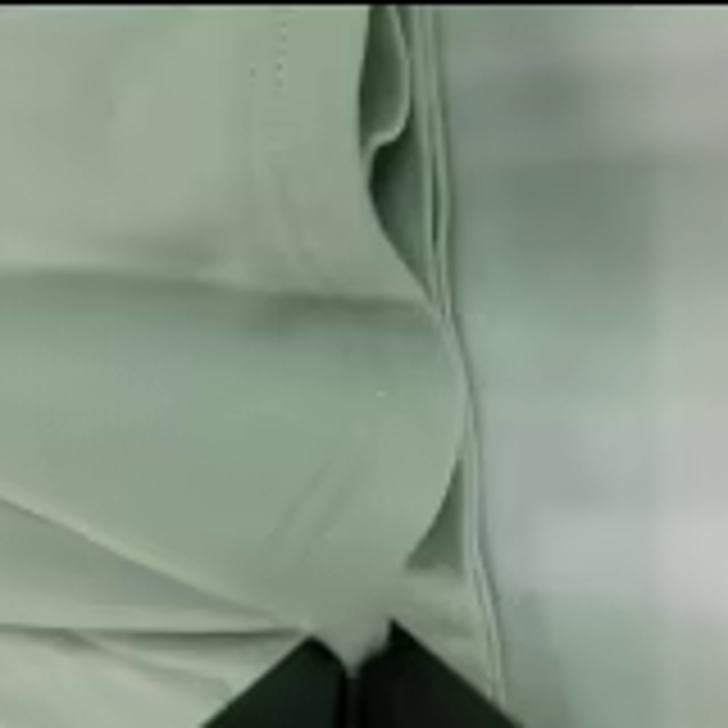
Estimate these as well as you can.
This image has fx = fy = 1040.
When the spot at (648,448) and the spot at (25,316) are compared by camera distance, the farther is the spot at (25,316).
Along the camera's viewing axis, the spot at (366,480) is 21.8 centimetres out.
Looking through the camera, the spot at (61,116) is about 22.1 centimetres away.
Looking through the camera, the spot at (484,188) is about 19.4 centimetres away.
The spot at (302,252) and the spot at (25,316) are 6.9 centimetres apart.
The spot at (648,448) and the spot at (61,116) are 13.7 centimetres apart.
